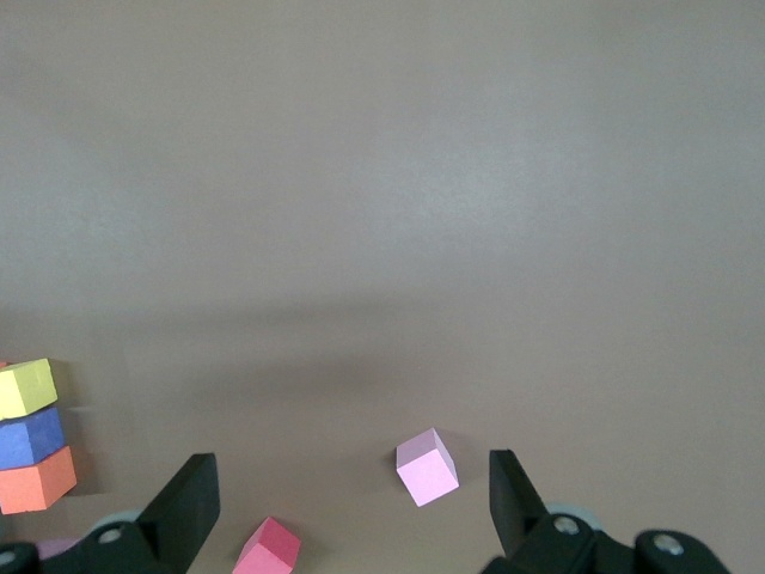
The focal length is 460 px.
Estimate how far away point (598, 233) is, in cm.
60.6
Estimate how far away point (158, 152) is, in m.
0.609
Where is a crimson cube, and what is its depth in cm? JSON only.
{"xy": [269, 550], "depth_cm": 60.7}
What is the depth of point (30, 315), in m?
0.639
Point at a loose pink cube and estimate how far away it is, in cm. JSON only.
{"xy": [428, 465], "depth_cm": 58.5}
